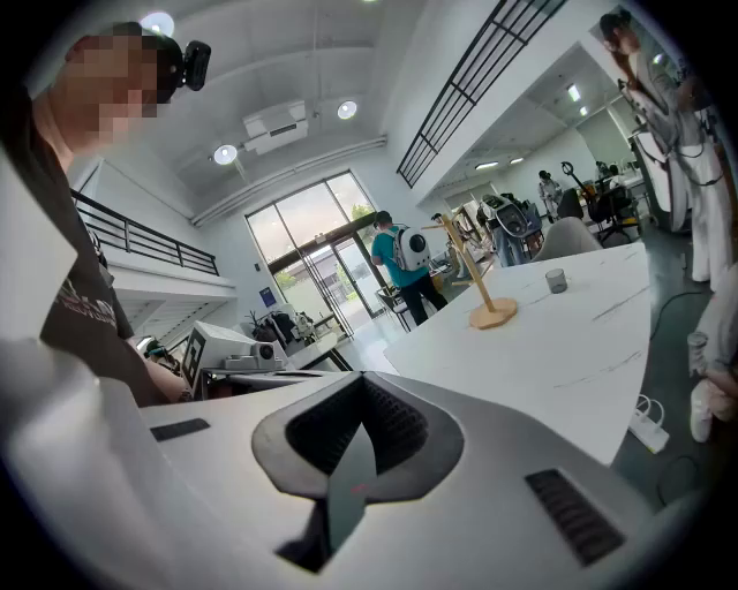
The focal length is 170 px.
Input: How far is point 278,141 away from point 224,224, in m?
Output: 2.534
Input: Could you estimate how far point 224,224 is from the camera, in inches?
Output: 146.3
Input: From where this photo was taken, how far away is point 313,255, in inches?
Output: 174.6
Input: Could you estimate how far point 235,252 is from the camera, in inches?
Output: 148.0
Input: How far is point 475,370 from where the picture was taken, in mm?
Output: 324
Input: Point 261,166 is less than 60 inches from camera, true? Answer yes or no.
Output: no
